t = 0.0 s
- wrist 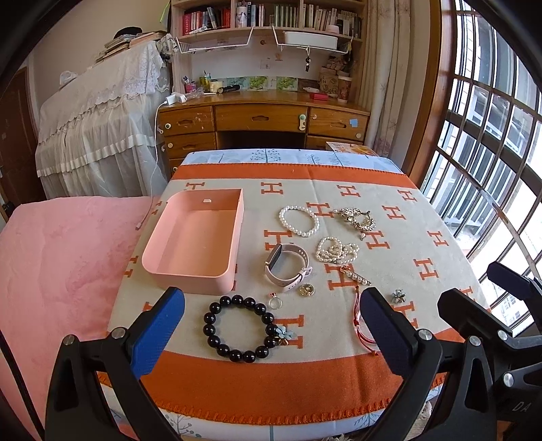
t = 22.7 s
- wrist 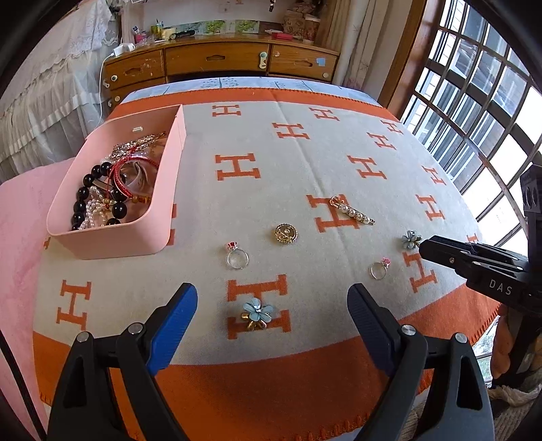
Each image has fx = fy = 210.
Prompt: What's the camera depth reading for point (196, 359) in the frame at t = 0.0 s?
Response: I'd estimate 20.0 centimetres.

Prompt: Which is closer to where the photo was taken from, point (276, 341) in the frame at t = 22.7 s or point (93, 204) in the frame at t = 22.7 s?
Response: Looks like point (276, 341) in the frame at t = 22.7 s.

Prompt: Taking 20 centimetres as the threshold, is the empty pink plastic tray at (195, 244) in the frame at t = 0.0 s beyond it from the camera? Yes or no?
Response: Yes.

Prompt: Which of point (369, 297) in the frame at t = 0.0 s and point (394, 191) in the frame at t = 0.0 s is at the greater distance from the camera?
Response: Point (394, 191) in the frame at t = 0.0 s, it's more distant.

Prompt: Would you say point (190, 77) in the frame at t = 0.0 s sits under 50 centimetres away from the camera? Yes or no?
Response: No.

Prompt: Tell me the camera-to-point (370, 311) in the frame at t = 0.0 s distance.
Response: Close to 9.5 centimetres.

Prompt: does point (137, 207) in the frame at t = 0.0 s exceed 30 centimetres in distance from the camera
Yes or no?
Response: Yes.

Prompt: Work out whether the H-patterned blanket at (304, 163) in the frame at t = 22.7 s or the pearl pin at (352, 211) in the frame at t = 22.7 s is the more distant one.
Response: The H-patterned blanket is deeper.

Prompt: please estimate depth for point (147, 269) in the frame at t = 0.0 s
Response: Maybe 24.8 centimetres.

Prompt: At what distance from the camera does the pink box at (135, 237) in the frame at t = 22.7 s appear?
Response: Depth: 12.9 centimetres.

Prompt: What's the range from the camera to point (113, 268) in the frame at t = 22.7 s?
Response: That's 14.2 centimetres.

